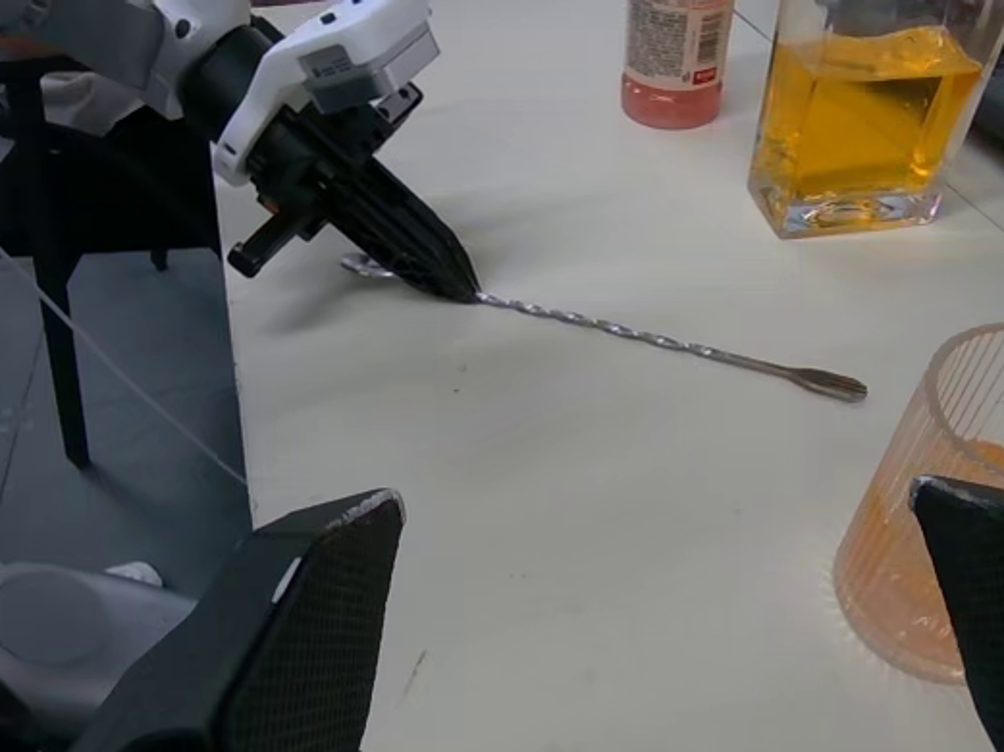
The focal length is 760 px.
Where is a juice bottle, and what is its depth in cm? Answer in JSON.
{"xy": [675, 37], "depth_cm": 41.7}
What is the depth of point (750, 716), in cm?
23.1
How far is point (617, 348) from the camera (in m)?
0.333
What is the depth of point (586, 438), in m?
0.299
